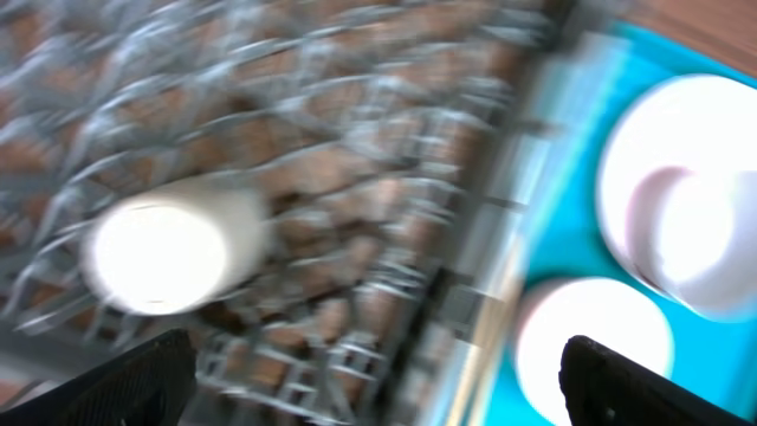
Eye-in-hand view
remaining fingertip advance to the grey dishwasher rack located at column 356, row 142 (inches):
8
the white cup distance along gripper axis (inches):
3
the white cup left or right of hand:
left
